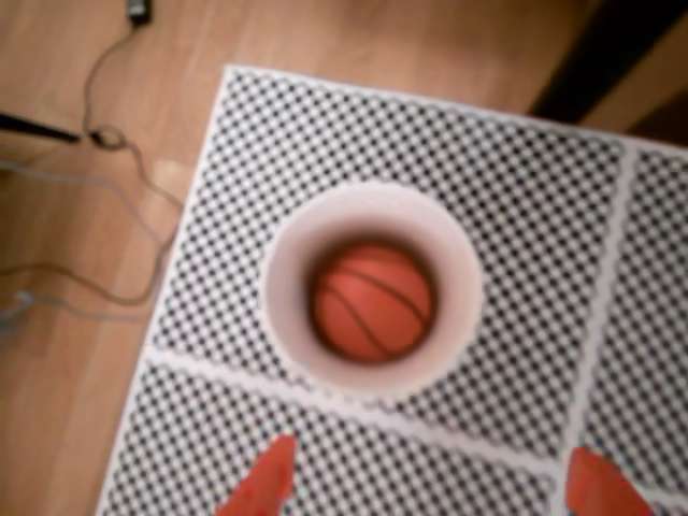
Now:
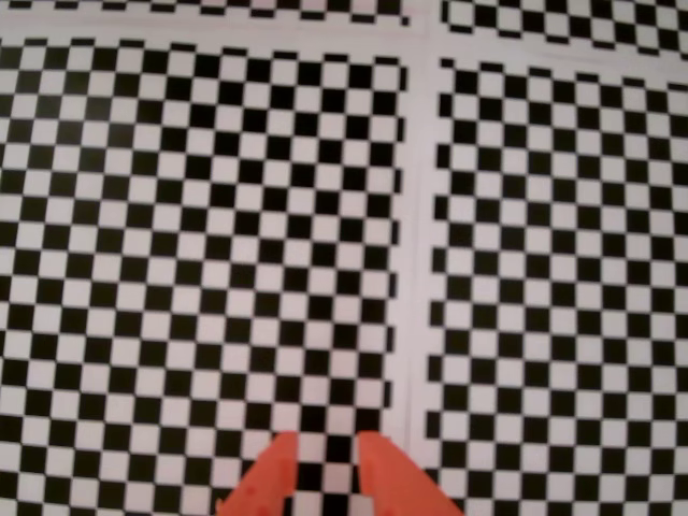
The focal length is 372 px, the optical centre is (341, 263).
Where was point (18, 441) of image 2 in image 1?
out of view
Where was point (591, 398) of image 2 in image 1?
out of view
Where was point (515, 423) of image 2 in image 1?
out of view
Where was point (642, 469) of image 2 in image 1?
out of view
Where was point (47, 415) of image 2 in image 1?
out of view
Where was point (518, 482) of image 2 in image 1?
out of view
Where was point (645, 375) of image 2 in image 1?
out of view
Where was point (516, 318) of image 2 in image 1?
out of view
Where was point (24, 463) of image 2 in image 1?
out of view
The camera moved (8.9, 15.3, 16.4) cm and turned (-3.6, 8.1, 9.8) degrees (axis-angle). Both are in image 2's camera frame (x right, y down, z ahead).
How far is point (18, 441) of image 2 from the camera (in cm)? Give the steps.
Match in image 1: out of view, so can't triangulate
Depth by eye ≈ 9.7 cm
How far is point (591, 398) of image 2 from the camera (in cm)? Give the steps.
Match in image 1: out of view, so can't triangulate
Depth by eye ≈ 10.4 cm
